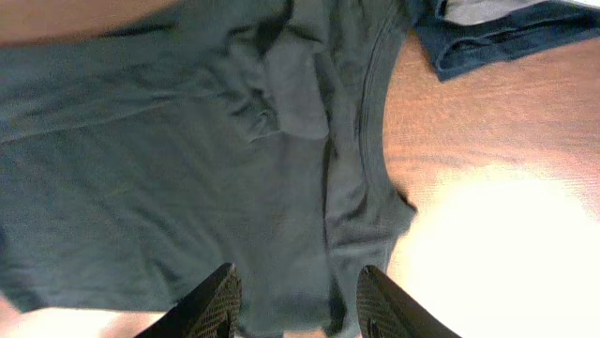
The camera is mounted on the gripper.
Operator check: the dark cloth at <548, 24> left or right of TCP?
Pretty sure it's right.
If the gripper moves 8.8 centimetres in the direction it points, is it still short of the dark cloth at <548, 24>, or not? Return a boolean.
true
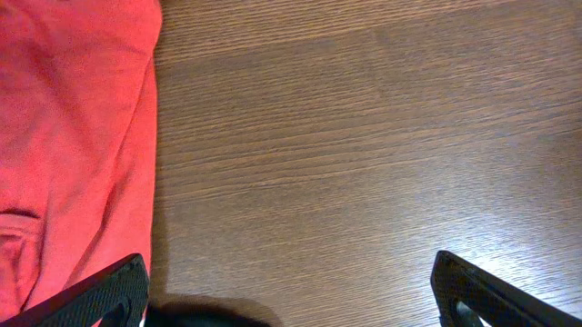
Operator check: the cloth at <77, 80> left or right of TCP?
Pretty sure it's left.
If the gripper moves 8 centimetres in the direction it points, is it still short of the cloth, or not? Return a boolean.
true
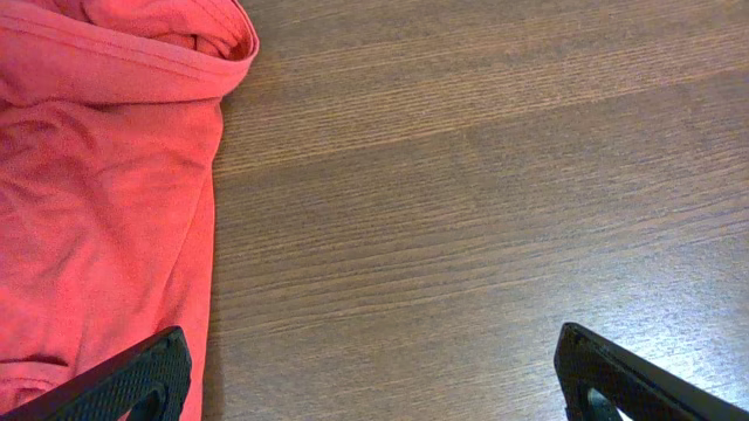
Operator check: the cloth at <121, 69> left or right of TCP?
Pretty sure it's left.
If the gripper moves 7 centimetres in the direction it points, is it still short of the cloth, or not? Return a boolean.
true
